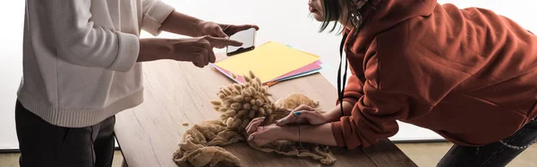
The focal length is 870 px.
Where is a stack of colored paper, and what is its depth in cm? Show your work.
Pixel: (269, 64)
Endpoints: (212, 65), (319, 62)
Span in the image = √((319 − 212)² + (65 − 62)²) = 107 px
Actual span ≈ 35.0 cm
Depth = focal length × actual span / span in the image = 870 × 35.0 / 107 = 284.6 cm
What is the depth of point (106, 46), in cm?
205.7
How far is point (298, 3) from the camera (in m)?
3.55
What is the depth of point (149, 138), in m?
2.39
